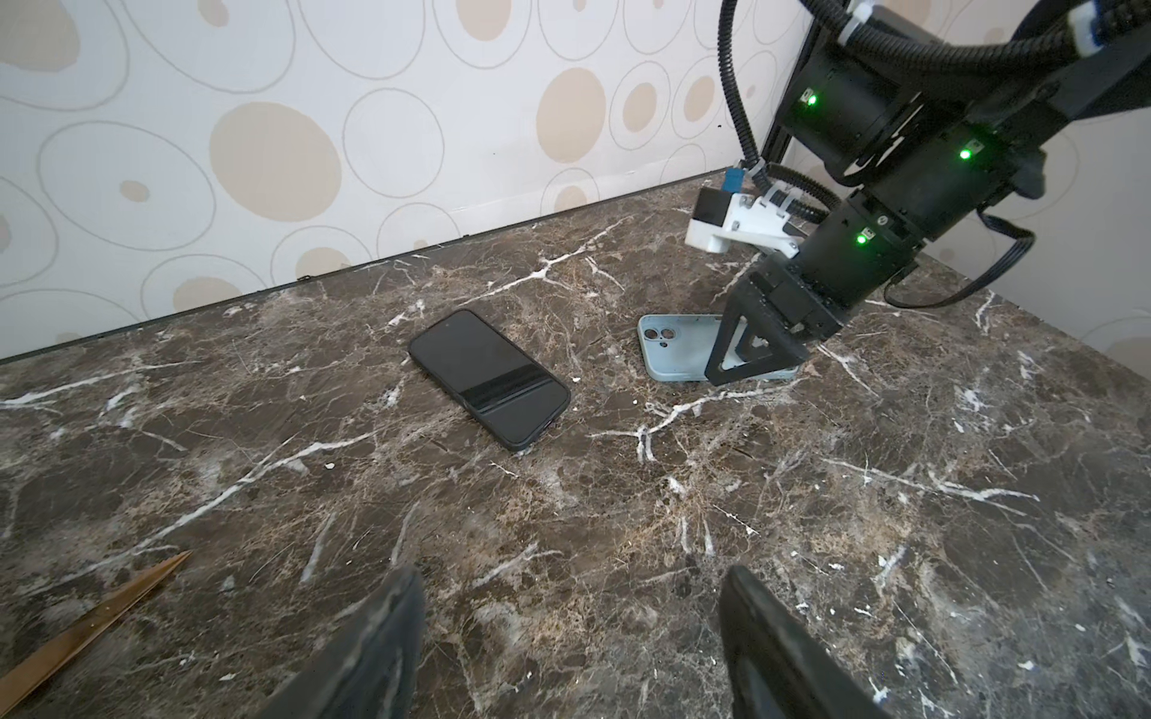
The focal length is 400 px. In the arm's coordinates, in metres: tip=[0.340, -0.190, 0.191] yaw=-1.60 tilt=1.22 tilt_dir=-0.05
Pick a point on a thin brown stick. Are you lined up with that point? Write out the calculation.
Thin brown stick: at (95, 616)
Where the gripper would land if it went straight down: (546, 695)
Gap right in the picture ≈ -0.264 m
Gap up in the picture ≈ 0.033 m
Picture right, in the arm's axes = (cos(yaw), sin(yaw)) = (cos(-1.60), sin(-1.60)) = (-0.029, -1.000)
Picture up, in the arm's axes = (-sin(yaw), cos(yaw)) = (1.000, -0.029)
Move = gap right × picture right + gap up × picture up = -0.264 × (-0.029, -1.000) + 0.033 × (1.000, -0.029) = (0.041, 0.263) m
Target = tip + move = (0.340, -0.190) + (0.041, 0.263) = (0.381, 0.073) m
Length of the move = √(0.041² + 0.263²) = 0.266 m
Lined up (within 0.02 m)? 0.266 ≥ 0.02, so no
